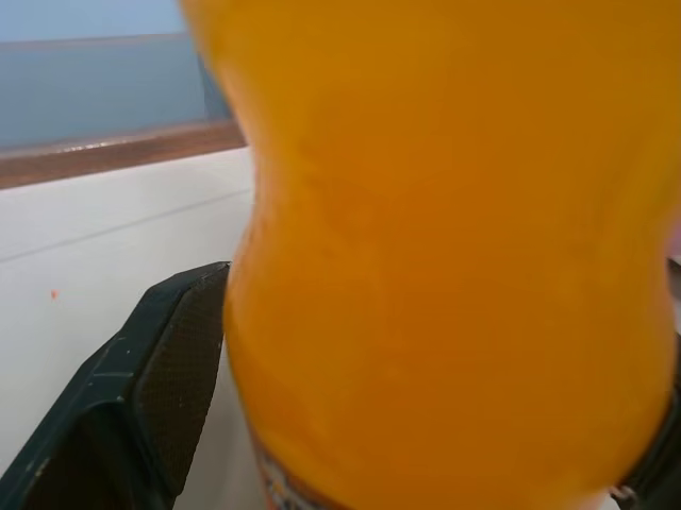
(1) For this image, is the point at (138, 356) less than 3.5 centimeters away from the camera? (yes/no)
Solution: No.
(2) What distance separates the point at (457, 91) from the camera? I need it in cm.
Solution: Close to 8.4 centimeters.
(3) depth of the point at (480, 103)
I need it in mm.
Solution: Somewhere near 84 millimeters.
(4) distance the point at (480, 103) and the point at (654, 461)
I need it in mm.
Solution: It's about 69 millimeters.
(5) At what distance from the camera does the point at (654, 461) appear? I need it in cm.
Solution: The camera is 6.5 centimeters from the point at (654, 461).
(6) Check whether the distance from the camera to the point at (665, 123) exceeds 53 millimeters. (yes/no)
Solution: Yes.
